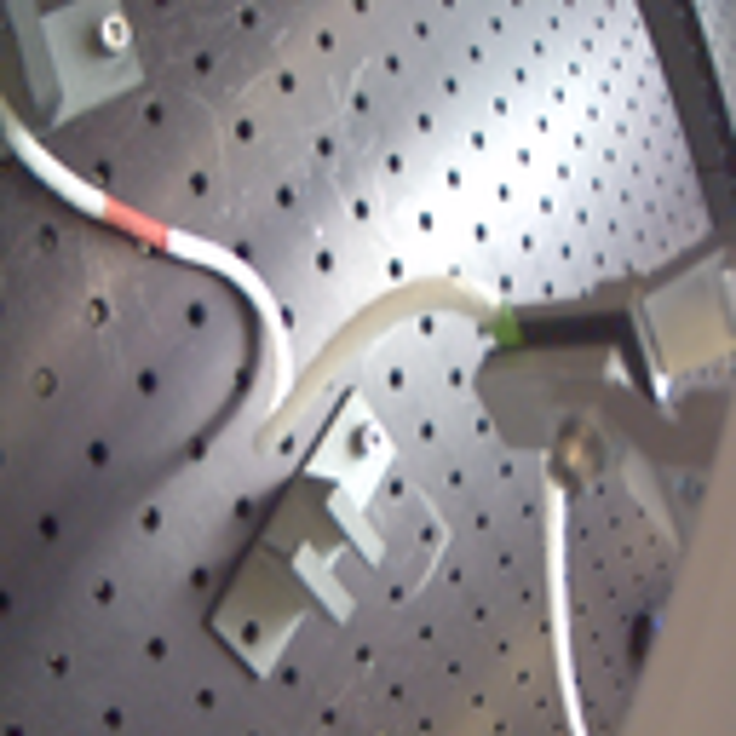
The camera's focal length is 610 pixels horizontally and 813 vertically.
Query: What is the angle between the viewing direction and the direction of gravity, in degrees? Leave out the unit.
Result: 36
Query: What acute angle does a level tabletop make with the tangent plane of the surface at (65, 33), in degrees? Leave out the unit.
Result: 1
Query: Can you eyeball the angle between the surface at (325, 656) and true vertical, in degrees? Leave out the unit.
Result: 90
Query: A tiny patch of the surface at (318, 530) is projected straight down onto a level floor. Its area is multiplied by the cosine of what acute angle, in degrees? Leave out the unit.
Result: 15
